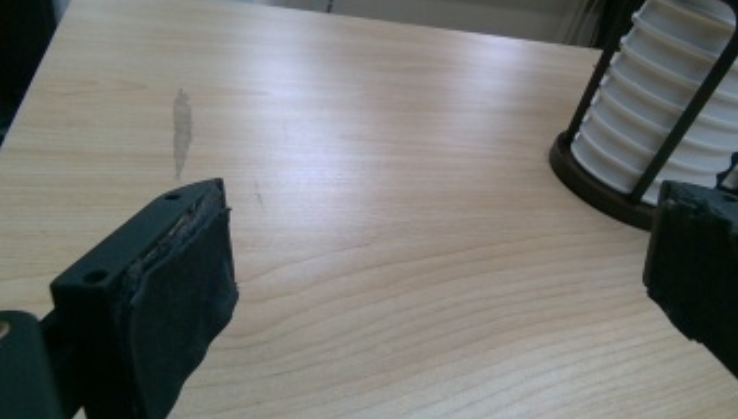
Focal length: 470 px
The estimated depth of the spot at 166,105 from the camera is 271 mm.
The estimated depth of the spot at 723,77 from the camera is 213 mm.
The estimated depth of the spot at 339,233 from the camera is 214 mm.
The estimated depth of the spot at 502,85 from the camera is 410 mm.
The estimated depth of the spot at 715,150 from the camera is 243 mm.
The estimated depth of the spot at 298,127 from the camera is 282 mm.
